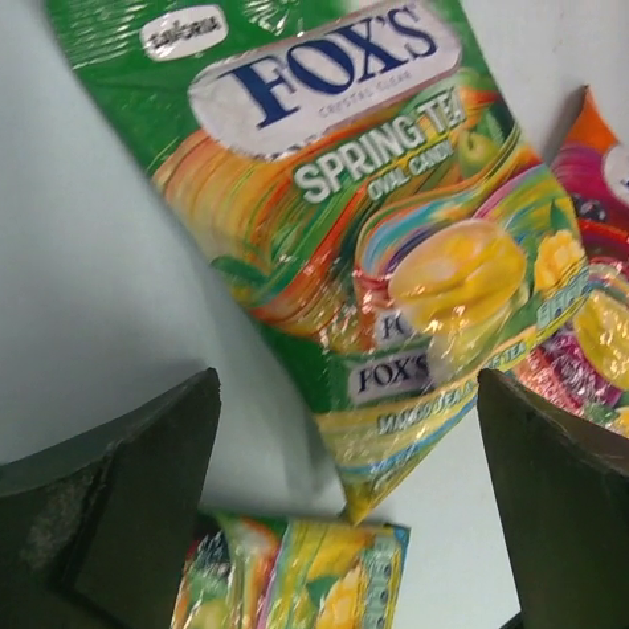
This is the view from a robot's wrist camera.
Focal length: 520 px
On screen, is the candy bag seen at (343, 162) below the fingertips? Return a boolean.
False
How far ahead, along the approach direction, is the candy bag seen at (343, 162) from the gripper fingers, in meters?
0.046
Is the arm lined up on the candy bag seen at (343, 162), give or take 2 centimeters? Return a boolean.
False
